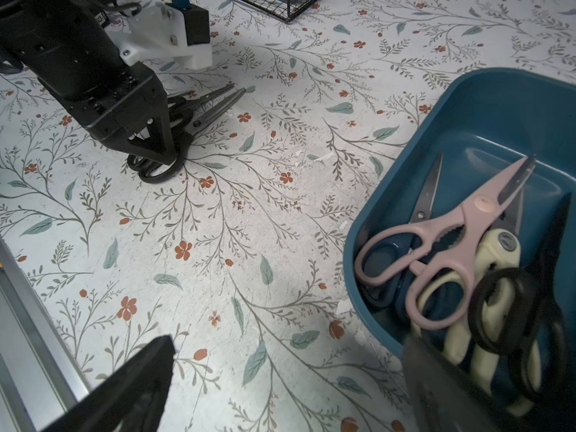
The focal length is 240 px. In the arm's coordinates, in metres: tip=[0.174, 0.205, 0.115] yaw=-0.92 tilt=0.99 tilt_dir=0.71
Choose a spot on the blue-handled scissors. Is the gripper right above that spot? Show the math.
Blue-handled scissors: at (395, 246)
Where the gripper would land: (304, 356)
Error right in the picture ~ 0.081 m
Error up in the picture ~ 0.078 m
Picture right, in the arm's axes = (cos(yaw), sin(yaw)) = (cos(-0.92), sin(-0.92)) = (0.606, -0.796)
Picture up, in the arm's axes = (-sin(yaw), cos(yaw)) = (0.796, 0.606)
Move = error right * picture right + error up * picture up = 0.081 * (0.606, -0.796) + 0.078 * (0.796, 0.606) = (0.111, -0.017) m
Target = tip + move = (0.174, 0.205) + (0.111, -0.017) = (0.285, 0.188) m
Distance to move = sqrt(0.111**2 + (-0.017)**2) = 0.112 m
Lined up (within 0.02 m)? 0.112 >= 0.02, so no
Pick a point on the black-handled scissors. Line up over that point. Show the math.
Black-handled scissors: at (535, 309)
Where the gripper would land: (304, 356)
Error right in the picture ~ 0.160 m
Error up in the picture ~ 0.027 m
Picture right, in the arm's axes = (cos(yaw), sin(yaw)) = (cos(-0.92), sin(-0.92)) = (0.606, -0.796)
Picture up, in the arm's axes = (-sin(yaw), cos(yaw)) = (0.796, 0.606)
Move = error right * picture right + error up * picture up = 0.160 * (0.606, -0.796) + 0.027 * (0.796, 0.606) = (0.118, -0.111) m
Target = tip + move = (0.174, 0.205) + (0.118, -0.111) = (0.292, 0.094) m
Distance to move = sqrt(0.118**2 + (-0.111)**2) = 0.162 m
Lined up to begin with (within 0.02 m)? 0.162 >= 0.02, so no
